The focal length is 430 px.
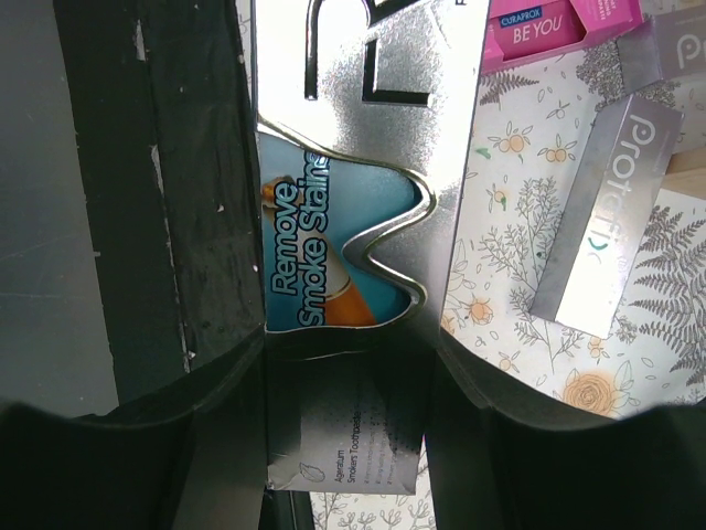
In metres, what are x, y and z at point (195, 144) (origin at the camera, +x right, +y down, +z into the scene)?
(-0.116, -0.093, 0.318)

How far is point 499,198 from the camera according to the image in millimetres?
334

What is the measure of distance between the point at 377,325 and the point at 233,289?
0.239m

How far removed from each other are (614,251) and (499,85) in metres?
0.149

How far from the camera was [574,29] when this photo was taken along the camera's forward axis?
309 mm

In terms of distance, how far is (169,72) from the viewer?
31.3 centimetres

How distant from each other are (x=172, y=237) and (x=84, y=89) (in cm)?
12.2

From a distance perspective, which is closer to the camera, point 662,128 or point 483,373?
point 483,373

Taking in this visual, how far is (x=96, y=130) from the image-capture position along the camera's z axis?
0.311 meters

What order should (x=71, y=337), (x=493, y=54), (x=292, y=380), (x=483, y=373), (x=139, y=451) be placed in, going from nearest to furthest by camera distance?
(x=139, y=451)
(x=483, y=373)
(x=292, y=380)
(x=493, y=54)
(x=71, y=337)

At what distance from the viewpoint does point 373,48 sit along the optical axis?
0.087 meters

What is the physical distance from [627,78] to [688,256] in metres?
0.150

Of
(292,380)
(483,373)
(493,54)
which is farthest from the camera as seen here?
(493,54)

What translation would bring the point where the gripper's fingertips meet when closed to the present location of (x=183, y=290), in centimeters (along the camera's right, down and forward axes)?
(-12.6, -0.3, 17.5)

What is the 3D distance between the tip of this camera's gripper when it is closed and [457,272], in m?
0.204

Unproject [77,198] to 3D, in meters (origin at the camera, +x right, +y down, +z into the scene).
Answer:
(-0.202, -0.052, 0.314)

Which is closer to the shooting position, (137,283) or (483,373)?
(483,373)

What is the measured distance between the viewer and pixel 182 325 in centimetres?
32.5

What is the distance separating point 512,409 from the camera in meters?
0.071

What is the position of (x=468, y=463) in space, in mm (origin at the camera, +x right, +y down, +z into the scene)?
(20, 34, 76)

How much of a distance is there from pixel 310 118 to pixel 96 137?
11.39 inches

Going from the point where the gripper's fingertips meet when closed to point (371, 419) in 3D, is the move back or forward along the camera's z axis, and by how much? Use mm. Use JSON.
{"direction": "back", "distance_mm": 31}

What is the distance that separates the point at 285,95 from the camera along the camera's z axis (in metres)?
0.091

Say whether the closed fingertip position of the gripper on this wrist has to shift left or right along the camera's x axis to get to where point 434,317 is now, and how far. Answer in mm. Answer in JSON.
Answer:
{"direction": "right", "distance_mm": 22}

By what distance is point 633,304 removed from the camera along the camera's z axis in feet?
1.139

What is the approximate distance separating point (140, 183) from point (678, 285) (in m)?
0.429

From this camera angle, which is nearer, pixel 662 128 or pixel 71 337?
pixel 662 128
